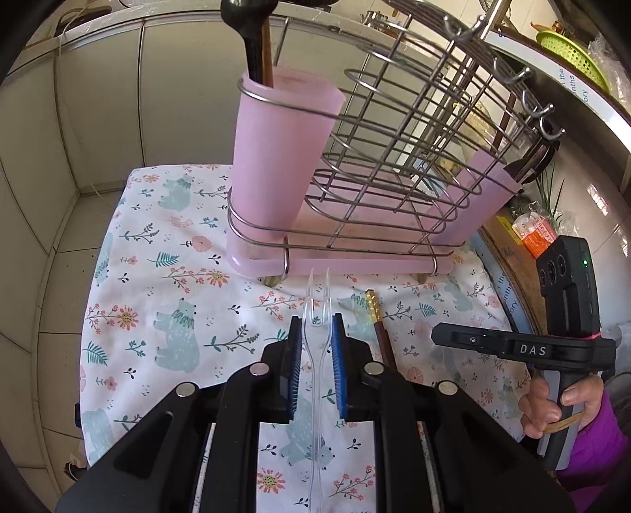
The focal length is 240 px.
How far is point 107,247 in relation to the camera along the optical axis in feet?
0.571

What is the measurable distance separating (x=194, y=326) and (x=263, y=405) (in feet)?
0.441

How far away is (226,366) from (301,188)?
14.3 cm

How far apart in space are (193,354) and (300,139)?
16.8 centimetres

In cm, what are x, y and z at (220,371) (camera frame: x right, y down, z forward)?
(-7.3, 8.4, 16.1)

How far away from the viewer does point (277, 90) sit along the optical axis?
9.5 cm

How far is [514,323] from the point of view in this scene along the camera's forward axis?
1.074 feet

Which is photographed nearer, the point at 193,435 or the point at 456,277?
the point at 193,435

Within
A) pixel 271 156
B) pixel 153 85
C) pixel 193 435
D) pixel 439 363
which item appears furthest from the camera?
pixel 153 85

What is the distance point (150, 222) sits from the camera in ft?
0.676

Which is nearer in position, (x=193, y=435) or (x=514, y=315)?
(x=193, y=435)

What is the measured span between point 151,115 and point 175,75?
170 mm

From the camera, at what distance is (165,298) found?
177 mm

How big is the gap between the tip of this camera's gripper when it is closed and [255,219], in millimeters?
89

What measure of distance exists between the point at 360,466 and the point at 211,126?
0.964m

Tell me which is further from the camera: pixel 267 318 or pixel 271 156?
pixel 267 318

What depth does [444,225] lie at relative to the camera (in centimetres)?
22.8

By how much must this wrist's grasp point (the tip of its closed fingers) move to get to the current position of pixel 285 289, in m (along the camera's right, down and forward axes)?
(-0.028, -0.007, 0.094)

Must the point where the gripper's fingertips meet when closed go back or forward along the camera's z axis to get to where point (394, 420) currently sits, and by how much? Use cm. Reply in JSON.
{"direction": "back", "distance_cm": 7.6}

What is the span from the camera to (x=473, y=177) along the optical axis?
0.191m

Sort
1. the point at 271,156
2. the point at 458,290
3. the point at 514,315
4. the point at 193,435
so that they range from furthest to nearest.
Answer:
the point at 514,315
the point at 458,290
the point at 271,156
the point at 193,435

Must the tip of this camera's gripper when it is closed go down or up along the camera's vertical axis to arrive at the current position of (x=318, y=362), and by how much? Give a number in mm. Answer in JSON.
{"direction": "down", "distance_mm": 48}

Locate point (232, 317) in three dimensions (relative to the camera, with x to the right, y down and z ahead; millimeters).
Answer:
(-70, 48, 190)

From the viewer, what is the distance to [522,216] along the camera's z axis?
42.0cm

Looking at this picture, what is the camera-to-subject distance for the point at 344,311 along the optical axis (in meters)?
0.221

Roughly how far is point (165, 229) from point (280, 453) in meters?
0.224

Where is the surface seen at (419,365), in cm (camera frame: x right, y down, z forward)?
(10.3, 10.5, 21.1)
